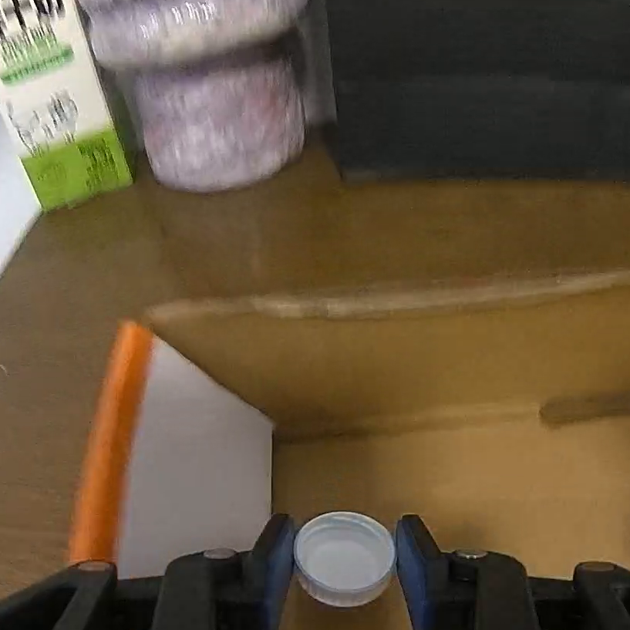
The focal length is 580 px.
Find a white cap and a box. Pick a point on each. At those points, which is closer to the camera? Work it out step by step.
White cap: at (343, 567), depth ≈ 14.1 cm
Box: at (428, 365), depth ≈ 18.6 cm
Compare the depths: 14.1 < 18.6
Closer: white cap
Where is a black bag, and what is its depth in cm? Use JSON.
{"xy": [536, 25], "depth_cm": 25.5}
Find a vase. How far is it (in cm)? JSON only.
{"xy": [212, 64], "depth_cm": 28.2}
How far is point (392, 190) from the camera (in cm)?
33.0
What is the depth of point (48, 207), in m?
0.361
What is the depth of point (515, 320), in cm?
17.0
